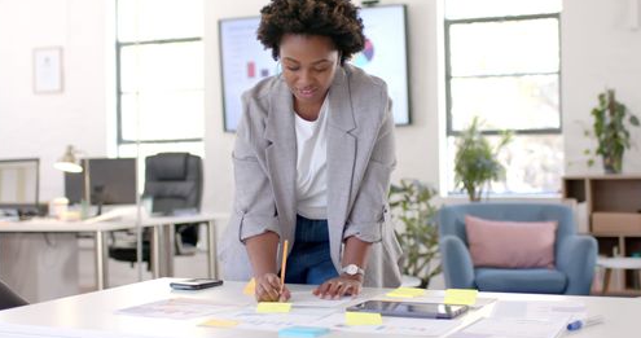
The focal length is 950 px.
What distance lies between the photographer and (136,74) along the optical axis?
15.5ft

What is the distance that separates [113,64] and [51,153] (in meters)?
1.00

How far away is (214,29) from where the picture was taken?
8126 mm

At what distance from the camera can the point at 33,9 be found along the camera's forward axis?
28.8 feet

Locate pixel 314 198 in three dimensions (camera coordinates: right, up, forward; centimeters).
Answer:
(-2, -8, 251)

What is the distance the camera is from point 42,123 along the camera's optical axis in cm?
873

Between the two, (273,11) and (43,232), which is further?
(43,232)

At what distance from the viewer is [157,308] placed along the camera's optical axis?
6.63ft

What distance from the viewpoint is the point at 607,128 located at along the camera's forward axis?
6.86 m

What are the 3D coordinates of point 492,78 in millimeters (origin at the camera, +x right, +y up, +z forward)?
(1378, 725, 7613)

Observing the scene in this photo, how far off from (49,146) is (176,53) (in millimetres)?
1463

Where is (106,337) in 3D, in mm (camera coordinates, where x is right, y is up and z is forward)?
(-387, -305, 1732)

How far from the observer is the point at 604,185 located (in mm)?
7103

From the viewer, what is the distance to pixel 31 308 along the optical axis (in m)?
2.07

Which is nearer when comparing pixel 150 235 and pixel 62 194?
pixel 150 235

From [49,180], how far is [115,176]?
2.76 m

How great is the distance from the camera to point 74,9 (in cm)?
862

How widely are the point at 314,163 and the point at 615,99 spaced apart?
5.09 m

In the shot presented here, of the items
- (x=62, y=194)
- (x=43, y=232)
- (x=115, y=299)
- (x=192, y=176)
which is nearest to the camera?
(x=115, y=299)

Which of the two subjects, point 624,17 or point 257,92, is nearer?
point 257,92

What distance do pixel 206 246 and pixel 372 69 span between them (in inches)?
75.9

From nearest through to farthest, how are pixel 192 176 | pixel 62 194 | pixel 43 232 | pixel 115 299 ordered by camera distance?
pixel 115 299 < pixel 43 232 < pixel 192 176 < pixel 62 194

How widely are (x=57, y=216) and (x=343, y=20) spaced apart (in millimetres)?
3975
